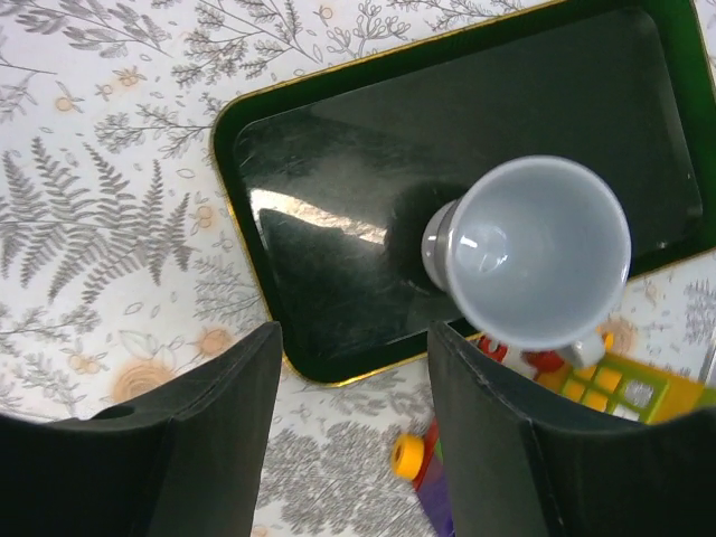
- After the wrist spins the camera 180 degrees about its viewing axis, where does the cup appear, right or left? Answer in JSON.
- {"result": "left"}
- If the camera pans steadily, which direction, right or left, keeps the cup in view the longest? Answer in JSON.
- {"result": "right"}
